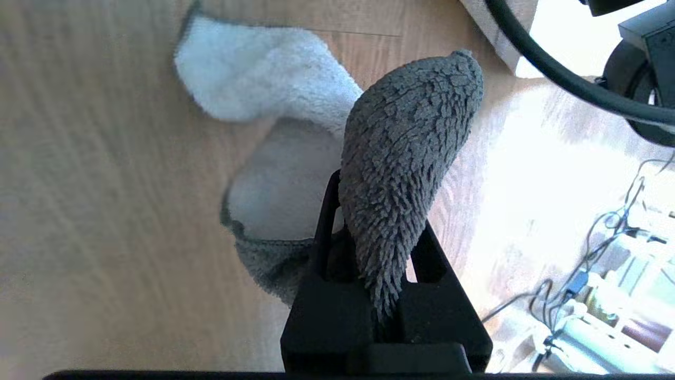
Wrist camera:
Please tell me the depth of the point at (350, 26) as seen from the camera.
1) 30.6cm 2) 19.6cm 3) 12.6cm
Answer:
1
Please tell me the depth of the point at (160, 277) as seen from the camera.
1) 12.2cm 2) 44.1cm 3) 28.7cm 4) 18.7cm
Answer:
3
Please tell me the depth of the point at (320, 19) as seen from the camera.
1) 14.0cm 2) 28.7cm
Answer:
2
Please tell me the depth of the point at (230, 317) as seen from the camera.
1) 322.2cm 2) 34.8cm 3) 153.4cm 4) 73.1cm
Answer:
2
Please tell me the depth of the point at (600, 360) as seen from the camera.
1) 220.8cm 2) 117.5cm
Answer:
2
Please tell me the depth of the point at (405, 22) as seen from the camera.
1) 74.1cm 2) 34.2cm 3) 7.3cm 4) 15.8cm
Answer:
2
